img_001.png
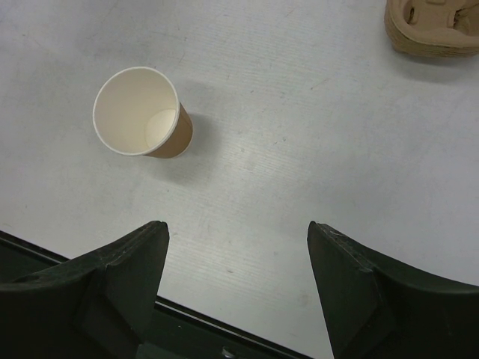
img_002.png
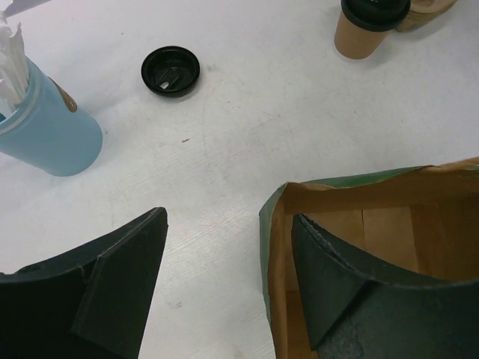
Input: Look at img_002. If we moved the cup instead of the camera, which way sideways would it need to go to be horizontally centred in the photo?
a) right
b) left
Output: a)
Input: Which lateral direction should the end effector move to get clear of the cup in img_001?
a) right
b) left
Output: a)
